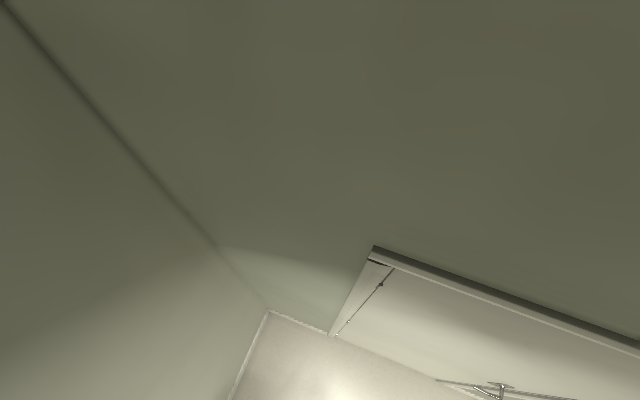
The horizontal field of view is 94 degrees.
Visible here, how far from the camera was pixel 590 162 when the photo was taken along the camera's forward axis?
24.2 centimetres

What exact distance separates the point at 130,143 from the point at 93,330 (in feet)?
1.386

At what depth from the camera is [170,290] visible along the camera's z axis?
902mm

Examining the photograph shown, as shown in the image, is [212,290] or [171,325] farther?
[212,290]

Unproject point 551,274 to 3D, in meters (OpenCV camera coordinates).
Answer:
(0.311, 0.100, 0.406)

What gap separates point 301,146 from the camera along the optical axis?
0.371 m

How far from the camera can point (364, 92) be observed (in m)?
0.266

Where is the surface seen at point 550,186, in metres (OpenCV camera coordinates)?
(0.212, -0.012, 0.278)

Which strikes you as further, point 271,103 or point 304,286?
point 304,286

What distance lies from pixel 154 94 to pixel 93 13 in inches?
4.00

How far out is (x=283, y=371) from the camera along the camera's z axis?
222.8 centimetres

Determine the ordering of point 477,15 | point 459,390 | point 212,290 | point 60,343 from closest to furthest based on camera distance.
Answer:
point 477,15 < point 60,343 < point 212,290 < point 459,390

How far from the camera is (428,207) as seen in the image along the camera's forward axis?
380 millimetres

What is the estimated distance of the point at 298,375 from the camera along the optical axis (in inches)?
87.31

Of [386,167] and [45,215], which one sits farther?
[45,215]

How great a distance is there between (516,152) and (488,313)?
0.498 metres

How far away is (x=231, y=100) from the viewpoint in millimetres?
345

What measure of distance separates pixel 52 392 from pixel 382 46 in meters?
0.857

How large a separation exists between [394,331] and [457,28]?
121.4cm

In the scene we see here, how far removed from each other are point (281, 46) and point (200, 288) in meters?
1.030

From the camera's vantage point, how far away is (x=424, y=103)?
0.253 m

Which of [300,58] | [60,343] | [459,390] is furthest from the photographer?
[459,390]

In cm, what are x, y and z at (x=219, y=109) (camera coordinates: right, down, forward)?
(-12.3, -11.0, 36.9)
